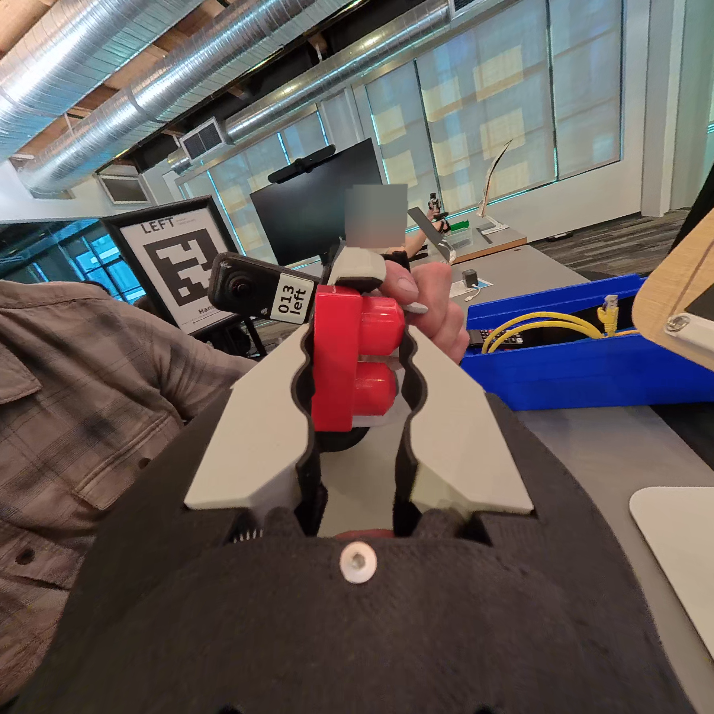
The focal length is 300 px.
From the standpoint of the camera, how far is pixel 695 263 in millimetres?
211

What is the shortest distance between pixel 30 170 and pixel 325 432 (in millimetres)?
5559

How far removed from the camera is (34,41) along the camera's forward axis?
2249 mm

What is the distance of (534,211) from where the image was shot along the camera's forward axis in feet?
14.00

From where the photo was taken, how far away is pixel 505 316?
21.46 inches

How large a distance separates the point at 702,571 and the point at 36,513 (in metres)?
0.54

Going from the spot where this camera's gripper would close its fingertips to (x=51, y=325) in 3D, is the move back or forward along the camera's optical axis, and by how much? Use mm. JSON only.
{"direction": "forward", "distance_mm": 156}

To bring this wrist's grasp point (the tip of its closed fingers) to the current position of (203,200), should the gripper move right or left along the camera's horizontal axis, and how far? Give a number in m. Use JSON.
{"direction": "left", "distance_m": 0.385}

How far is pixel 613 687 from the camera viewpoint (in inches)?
1.50

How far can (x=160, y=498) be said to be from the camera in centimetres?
6.3

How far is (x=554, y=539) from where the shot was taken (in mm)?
57

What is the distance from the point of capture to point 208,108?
4307 mm

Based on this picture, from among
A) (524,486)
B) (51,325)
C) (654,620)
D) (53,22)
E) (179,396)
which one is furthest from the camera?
(53,22)

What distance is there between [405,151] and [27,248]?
6118 mm

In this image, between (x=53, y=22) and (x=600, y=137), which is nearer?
(x=53, y=22)

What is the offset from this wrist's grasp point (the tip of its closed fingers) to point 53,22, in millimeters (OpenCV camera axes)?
(-2190, -2395, 2008)

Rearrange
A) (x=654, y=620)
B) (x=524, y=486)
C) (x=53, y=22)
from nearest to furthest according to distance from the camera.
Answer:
(x=524, y=486) < (x=654, y=620) < (x=53, y=22)

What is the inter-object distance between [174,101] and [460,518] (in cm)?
433.9

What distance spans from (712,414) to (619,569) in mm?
430

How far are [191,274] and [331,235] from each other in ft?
10.88

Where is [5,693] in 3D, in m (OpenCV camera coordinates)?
(-0.274, 0.262, 0.234)

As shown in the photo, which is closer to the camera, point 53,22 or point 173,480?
point 173,480

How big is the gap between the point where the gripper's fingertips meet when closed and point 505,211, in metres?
5.16

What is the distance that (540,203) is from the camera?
4.21 metres

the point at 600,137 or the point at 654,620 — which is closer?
the point at 654,620

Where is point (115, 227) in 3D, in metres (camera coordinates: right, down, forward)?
(-0.522, -0.279, 0.647)

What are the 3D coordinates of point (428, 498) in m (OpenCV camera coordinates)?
(0.017, 0.033, 0.069)
